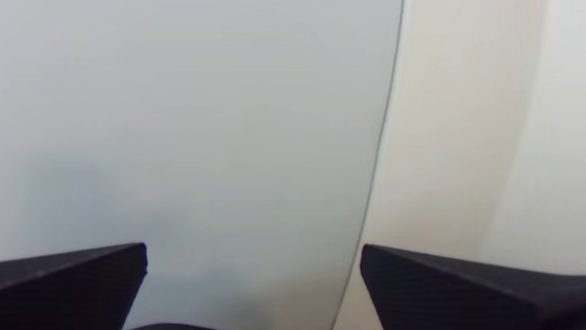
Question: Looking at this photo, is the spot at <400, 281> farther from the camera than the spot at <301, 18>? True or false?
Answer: false

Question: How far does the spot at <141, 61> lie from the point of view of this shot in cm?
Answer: 31.1 centimetres

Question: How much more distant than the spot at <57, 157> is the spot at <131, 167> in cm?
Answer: 5.4 centimetres

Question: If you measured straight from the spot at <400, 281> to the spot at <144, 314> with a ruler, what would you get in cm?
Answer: 43.9 centimetres

